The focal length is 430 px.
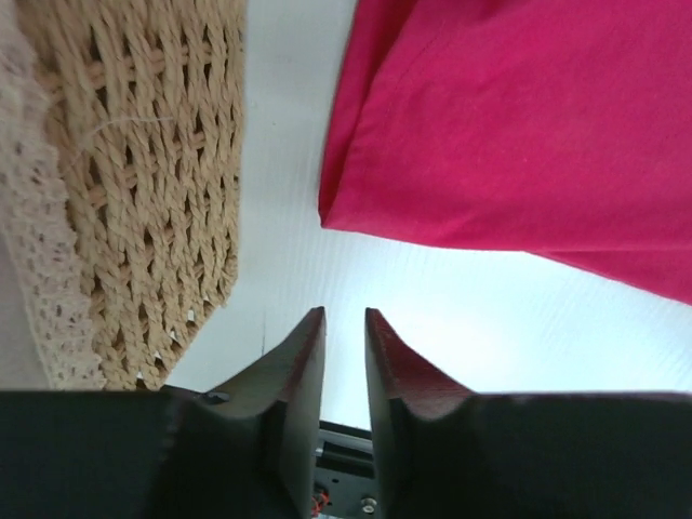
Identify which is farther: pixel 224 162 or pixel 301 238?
pixel 301 238

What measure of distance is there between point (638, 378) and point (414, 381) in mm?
270

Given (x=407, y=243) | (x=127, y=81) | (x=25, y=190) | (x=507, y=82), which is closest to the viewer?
(x=25, y=190)

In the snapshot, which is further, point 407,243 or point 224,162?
point 407,243

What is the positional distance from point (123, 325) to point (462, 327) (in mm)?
198

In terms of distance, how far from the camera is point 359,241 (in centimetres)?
25.3

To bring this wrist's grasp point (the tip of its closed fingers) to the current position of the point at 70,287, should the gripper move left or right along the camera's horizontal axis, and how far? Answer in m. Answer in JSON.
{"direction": "left", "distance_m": 0.076}

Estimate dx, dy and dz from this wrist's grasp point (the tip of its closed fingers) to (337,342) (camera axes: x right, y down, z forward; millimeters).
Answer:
(-5, 36, 149)

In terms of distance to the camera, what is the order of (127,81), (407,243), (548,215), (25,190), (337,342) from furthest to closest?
(337,342) → (407,243) → (548,215) → (127,81) → (25,190)

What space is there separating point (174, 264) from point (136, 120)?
71 mm

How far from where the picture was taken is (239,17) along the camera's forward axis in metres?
0.189

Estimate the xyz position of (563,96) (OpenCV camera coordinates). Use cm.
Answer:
(10.0, -7.9, 19.5)

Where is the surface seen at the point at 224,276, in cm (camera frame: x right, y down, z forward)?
(-7.3, 0.6, 25.2)

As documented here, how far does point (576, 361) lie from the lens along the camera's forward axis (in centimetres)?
27.7

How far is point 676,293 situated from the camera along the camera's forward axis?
0.236m

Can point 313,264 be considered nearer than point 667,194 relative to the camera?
No

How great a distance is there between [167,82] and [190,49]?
0.020 m

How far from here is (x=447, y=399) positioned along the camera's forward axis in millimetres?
71

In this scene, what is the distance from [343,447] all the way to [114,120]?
1.044ft

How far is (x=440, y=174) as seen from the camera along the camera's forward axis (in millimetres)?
220

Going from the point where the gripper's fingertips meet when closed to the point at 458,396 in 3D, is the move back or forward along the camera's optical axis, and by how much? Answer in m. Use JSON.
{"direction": "back", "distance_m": 0.076}

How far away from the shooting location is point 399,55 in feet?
0.632

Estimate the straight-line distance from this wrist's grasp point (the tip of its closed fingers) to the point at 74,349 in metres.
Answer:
0.084

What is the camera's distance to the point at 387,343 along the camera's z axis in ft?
0.349

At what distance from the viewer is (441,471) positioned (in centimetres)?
4.3

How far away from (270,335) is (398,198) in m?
0.142

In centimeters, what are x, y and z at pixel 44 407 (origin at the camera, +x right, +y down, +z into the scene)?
(-2.3, 1.1, 3.2)
